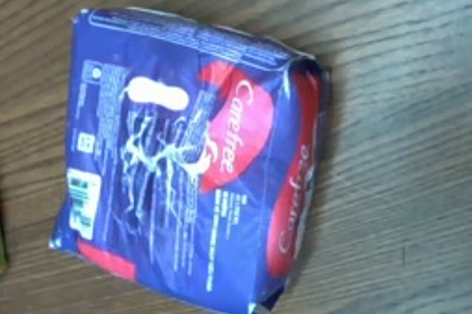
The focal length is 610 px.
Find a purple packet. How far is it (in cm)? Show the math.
Pixel: (197, 99)
Edges: (153, 288), (209, 27)
Span in the image = √((209 - 153)² + (288 - 27)²) = 267 px
Actual span ≈ 12.6 cm
Distance from the camera = focal length · actual span / span in the image = 610 · 12.6 / 267 = 28.8 cm
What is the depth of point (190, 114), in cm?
26.7
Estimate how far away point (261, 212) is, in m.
0.264
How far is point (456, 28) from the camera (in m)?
0.287
